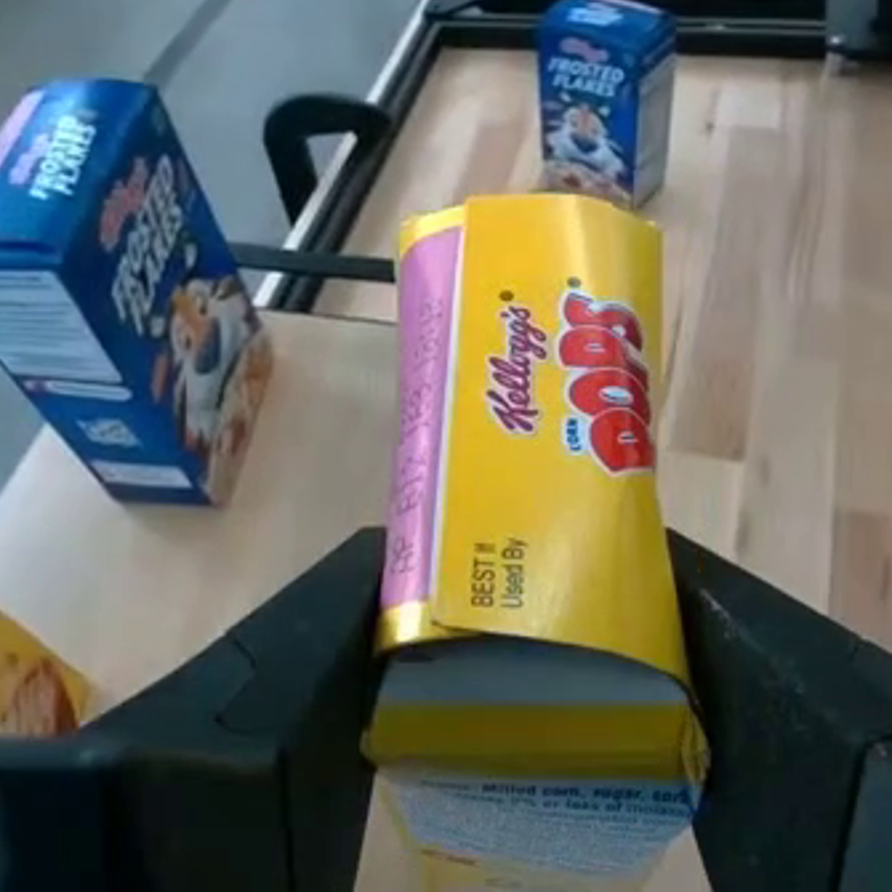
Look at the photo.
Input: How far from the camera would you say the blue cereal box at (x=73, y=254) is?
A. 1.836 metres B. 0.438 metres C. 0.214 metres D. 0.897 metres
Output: C
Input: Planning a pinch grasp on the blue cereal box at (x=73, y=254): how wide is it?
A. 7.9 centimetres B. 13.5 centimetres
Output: A
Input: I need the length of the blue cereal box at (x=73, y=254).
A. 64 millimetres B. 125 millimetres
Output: B
